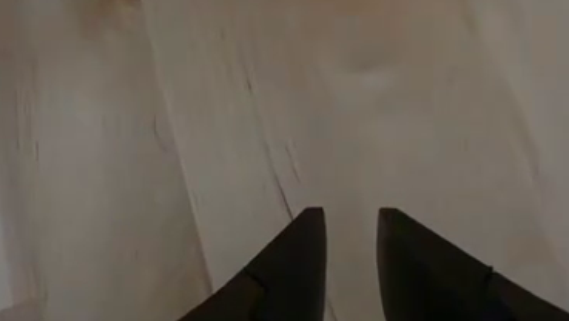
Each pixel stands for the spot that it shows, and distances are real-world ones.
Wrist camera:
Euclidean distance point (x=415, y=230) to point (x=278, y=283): 1.3 inches
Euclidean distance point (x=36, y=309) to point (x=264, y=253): 3.6 inches
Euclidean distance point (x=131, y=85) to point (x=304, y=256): 3.7 inches
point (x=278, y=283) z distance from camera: 2.8 inches
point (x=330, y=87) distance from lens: 5.9 inches
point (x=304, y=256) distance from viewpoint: 3.2 inches
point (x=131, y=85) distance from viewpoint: 5.9 inches
